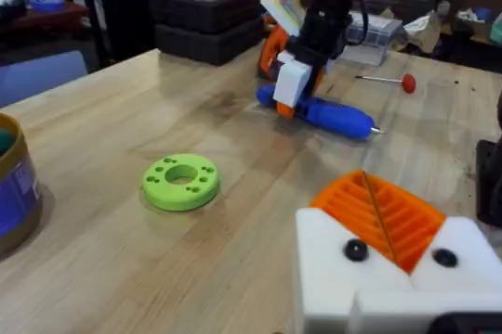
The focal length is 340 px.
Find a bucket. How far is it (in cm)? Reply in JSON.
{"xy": [14, 200], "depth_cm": 30.3}
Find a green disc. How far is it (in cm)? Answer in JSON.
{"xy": [181, 180], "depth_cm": 42.5}
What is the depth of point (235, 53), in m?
0.772
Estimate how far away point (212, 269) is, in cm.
32.9
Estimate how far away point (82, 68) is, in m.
1.405
